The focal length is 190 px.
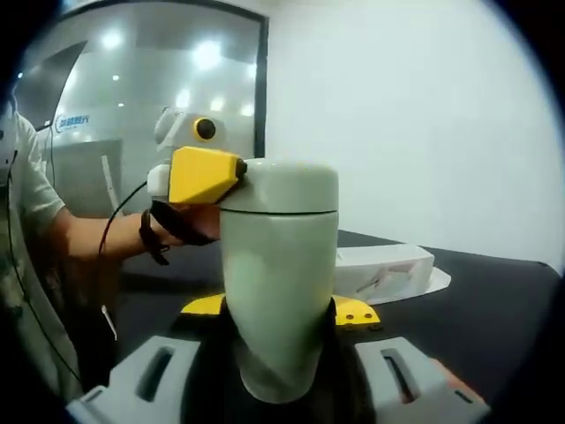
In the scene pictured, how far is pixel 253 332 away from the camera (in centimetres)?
7.7

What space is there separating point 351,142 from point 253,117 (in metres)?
0.628

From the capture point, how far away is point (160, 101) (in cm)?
63.4

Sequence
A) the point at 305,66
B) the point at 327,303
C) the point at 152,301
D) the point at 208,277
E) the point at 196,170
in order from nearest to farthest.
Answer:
the point at 196,170
the point at 327,303
the point at 152,301
the point at 208,277
the point at 305,66

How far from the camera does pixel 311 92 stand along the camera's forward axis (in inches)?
27.89

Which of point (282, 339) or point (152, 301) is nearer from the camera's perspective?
point (282, 339)

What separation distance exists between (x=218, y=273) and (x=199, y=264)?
0.063 meters

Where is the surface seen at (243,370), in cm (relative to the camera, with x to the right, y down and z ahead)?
(-2.5, 10.2, 8.6)

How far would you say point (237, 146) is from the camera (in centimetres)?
94.3

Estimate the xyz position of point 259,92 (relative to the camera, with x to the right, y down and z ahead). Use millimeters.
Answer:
(-137, -720, 949)

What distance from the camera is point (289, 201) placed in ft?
0.221

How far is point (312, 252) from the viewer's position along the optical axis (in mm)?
73

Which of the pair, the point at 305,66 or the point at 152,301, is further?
the point at 305,66

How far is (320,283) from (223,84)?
1100 mm

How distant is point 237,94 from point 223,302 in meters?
1.088

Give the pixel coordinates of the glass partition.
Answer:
[132,97]

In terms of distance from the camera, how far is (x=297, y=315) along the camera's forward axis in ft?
0.245

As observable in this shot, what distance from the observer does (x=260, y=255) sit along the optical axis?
0.232 feet
